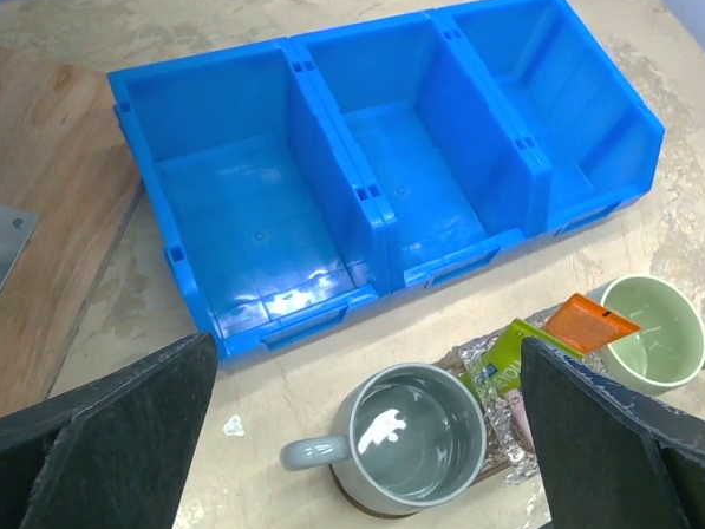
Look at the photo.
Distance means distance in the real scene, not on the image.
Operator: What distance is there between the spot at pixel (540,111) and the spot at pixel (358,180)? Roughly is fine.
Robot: It comes to 32 cm.
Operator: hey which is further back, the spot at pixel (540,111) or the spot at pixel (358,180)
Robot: Looks like the spot at pixel (540,111).
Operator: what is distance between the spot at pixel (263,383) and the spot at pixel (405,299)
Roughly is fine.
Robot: About 15 cm apart.
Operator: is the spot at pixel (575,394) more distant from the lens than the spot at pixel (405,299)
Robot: No
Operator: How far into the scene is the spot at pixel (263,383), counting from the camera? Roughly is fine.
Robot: Roughly 44 cm.
